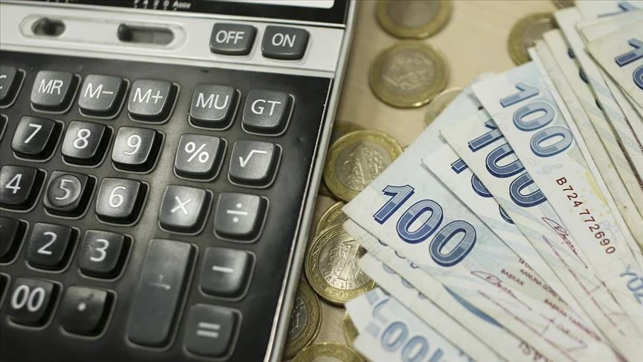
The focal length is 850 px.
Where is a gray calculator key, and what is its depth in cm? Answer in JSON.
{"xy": [158, 292], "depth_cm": 22.3}
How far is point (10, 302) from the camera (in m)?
0.228
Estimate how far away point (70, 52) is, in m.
0.261
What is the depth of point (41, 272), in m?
0.230
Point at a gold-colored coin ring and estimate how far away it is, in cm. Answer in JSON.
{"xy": [405, 97], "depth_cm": 28.0}
